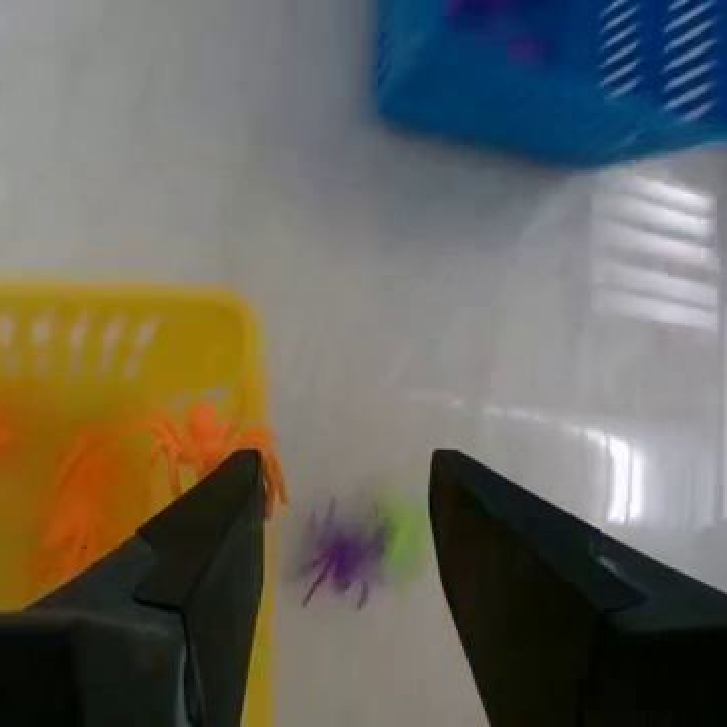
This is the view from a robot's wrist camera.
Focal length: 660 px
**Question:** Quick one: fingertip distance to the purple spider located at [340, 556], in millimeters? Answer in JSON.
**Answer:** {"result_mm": 85}

